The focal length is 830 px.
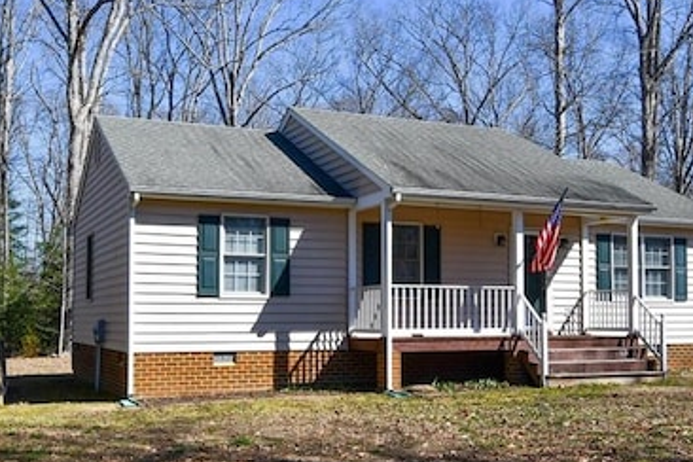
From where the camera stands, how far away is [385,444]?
8588mm

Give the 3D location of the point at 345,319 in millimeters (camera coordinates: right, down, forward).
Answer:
(-17, 1534, 14312)

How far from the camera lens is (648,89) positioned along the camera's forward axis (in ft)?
86.0

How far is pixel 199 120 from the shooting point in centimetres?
3493

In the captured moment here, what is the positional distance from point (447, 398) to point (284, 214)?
13.3ft

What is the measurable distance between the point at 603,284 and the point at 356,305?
5496mm

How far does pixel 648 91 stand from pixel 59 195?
81.5 feet

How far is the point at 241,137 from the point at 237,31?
16.4 metres

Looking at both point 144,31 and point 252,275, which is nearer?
point 252,275

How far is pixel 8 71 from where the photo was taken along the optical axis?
30643 millimetres

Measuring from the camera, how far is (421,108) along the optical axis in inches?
1418

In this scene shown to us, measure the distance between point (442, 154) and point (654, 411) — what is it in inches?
279

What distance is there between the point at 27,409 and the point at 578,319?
10204 mm

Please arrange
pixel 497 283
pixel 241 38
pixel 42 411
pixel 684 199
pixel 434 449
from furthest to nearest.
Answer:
pixel 241 38
pixel 684 199
pixel 497 283
pixel 42 411
pixel 434 449

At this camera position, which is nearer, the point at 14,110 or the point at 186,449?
the point at 186,449

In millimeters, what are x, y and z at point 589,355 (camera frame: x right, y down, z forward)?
(4394, 2244, 14855)

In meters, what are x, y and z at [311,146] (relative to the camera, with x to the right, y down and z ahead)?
(-0.68, -1.61, 16.07)

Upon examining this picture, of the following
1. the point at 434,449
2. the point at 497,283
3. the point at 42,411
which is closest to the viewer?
the point at 434,449

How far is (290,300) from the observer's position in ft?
45.4

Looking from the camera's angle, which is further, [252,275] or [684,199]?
[684,199]

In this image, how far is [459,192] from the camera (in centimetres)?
1366

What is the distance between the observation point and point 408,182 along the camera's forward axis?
13.5 metres

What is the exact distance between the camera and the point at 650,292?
17169 mm
